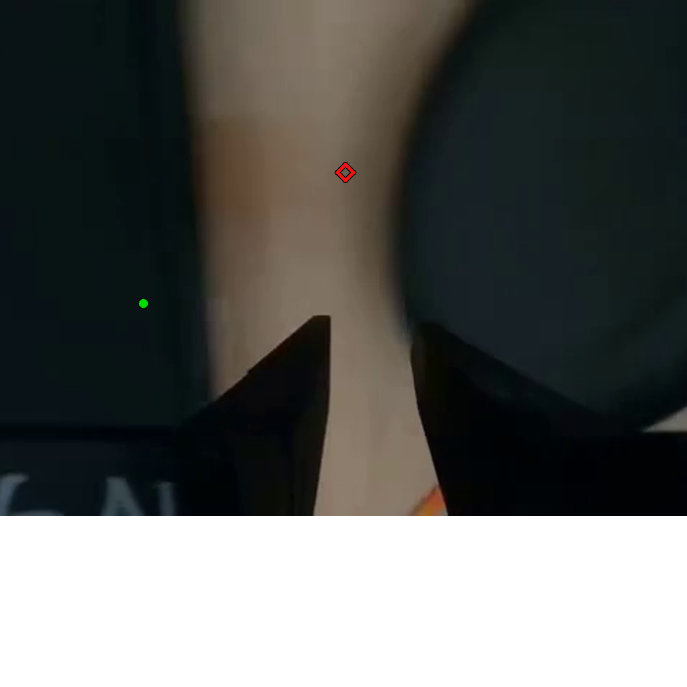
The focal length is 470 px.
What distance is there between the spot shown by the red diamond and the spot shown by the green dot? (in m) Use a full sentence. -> The distance of the spot shown by the red diamond from the spot shown by the green dot is about 0.092 meters.
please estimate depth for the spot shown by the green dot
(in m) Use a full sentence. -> Along the camera's viewing axis, the spot shown by the green dot is 0.171 meters out.
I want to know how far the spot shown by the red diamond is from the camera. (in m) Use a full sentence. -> The range from the camera to the spot shown by the red diamond is 0.185 meters.
